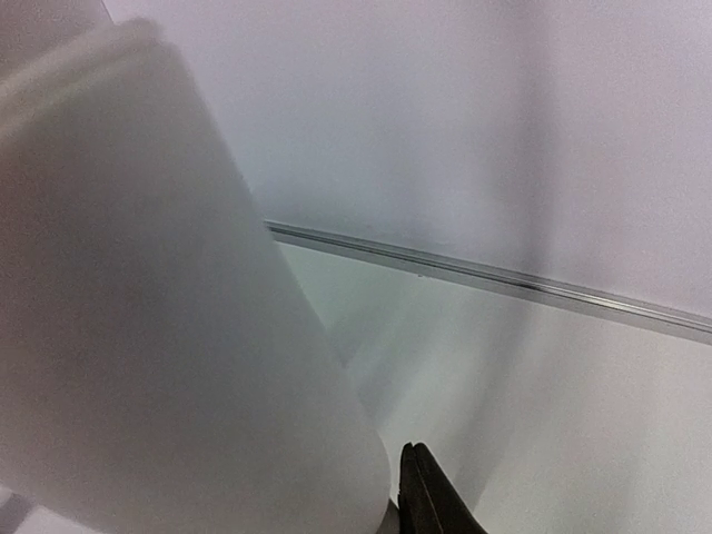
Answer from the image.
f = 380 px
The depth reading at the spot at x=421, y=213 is 44.4 centimetres.
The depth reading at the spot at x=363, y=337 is 40.5 centimetres.
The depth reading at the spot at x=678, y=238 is 26.2 centimetres.
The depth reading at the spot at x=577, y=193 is 30.5 centimetres.
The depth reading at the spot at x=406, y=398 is 33.8 centimetres.
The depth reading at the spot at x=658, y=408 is 24.0 centimetres.
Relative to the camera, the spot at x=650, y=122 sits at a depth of 21.9 centimetres.
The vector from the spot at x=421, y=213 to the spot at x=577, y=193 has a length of 18.7 centimetres.
